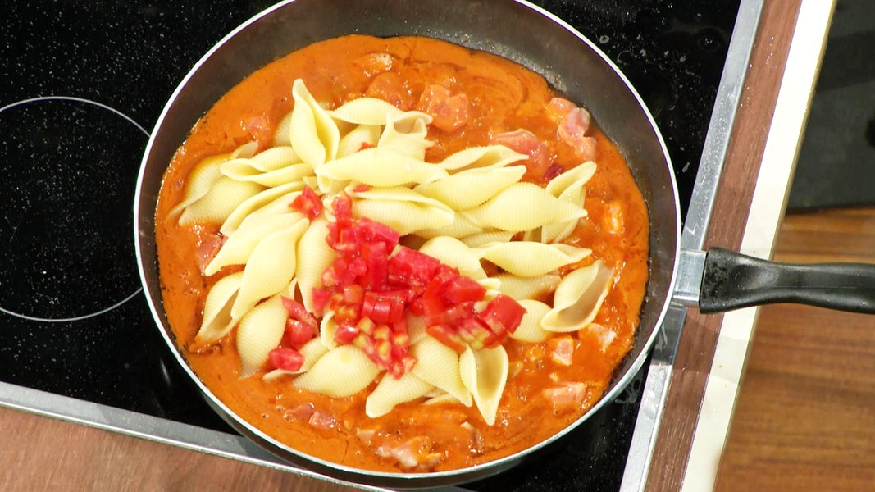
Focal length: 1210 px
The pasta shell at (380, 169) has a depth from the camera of 0.597 m.
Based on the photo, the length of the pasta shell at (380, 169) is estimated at 0.064 m.
